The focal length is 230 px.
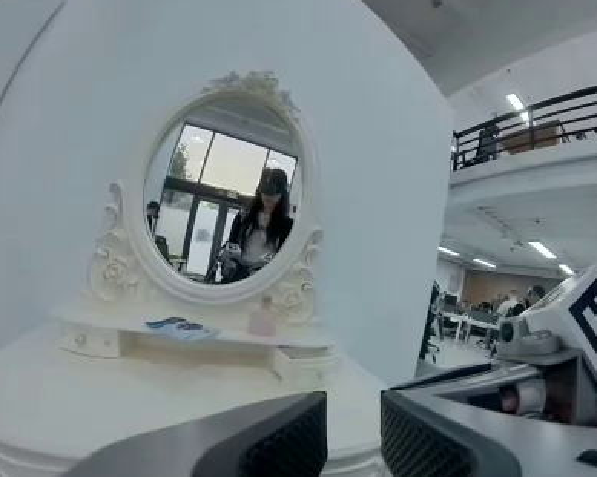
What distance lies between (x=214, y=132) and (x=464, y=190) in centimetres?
327.7

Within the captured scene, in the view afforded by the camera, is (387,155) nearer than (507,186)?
Yes

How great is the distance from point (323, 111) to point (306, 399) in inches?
33.36

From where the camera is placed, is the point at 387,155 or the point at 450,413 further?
the point at 387,155

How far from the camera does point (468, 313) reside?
408.6cm

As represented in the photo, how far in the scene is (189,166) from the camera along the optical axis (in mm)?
678

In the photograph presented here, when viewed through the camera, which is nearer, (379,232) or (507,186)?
(379,232)

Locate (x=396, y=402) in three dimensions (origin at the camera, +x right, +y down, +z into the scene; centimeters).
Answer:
(3.9, 7.1, 7.8)

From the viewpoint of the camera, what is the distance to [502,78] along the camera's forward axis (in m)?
2.960

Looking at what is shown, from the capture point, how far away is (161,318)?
1.867ft

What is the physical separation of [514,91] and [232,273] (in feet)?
18.709

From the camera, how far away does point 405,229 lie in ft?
2.881

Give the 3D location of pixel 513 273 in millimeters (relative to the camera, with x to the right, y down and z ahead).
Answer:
(4833, 650, 3784)

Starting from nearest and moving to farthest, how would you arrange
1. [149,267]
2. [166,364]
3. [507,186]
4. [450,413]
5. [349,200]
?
[450,413], [166,364], [149,267], [349,200], [507,186]

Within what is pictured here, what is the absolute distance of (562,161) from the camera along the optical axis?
1.342 metres

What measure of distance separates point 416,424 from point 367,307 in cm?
78.9

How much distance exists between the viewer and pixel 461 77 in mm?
3051

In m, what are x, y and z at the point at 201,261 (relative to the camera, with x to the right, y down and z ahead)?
(-0.280, 0.061, 0.675)

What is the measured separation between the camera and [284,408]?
8.2cm

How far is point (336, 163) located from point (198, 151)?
43.0 cm

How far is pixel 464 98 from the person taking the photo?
12.107ft

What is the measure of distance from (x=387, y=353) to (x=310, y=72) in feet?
3.626

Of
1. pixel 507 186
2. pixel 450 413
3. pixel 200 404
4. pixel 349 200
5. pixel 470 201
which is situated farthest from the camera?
pixel 470 201
